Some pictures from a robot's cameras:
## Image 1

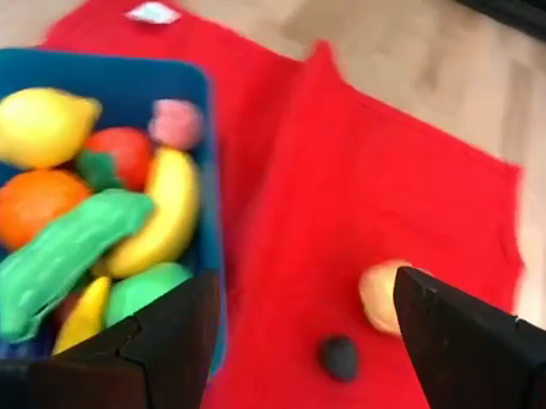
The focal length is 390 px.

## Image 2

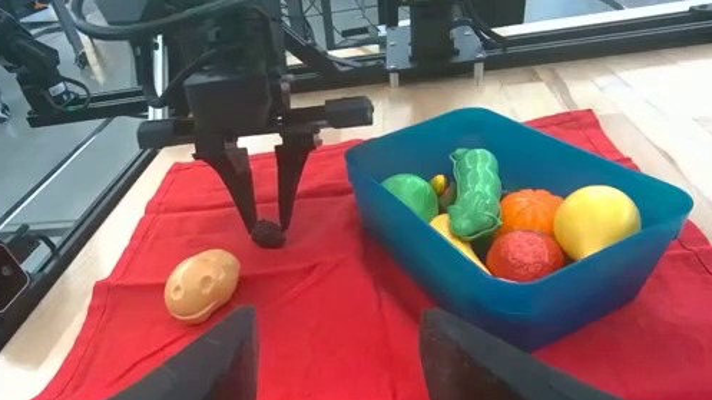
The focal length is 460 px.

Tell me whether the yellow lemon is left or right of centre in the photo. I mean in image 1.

Left.

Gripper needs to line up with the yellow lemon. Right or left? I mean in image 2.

Right.

